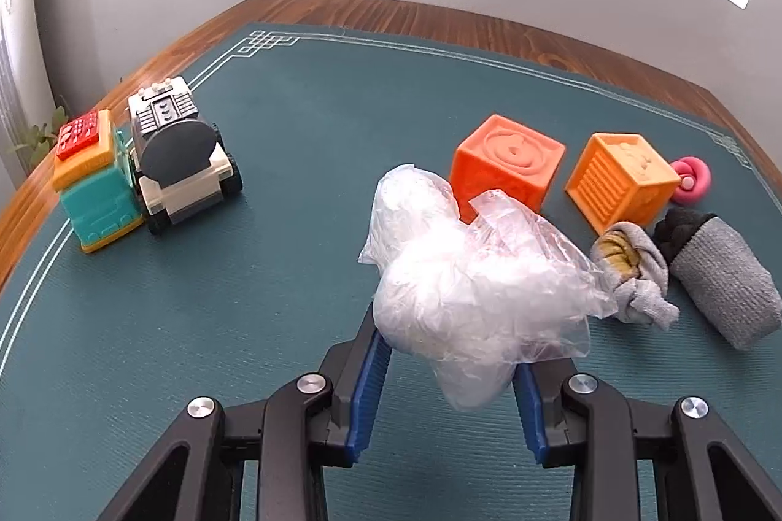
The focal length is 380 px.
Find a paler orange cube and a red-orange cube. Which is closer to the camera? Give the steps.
Paler orange cube: at (620, 179), depth ≈ 23.3 cm
Red-orange cube: at (504, 154), depth ≈ 21.1 cm
Depths: 21.1 < 23.3
Closer: red-orange cube
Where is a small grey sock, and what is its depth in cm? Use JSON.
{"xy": [709, 257], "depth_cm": 20.6}
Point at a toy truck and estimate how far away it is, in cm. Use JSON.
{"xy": [184, 168], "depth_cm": 17.2}
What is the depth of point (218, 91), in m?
0.307
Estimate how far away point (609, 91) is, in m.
0.472
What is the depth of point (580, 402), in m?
0.071
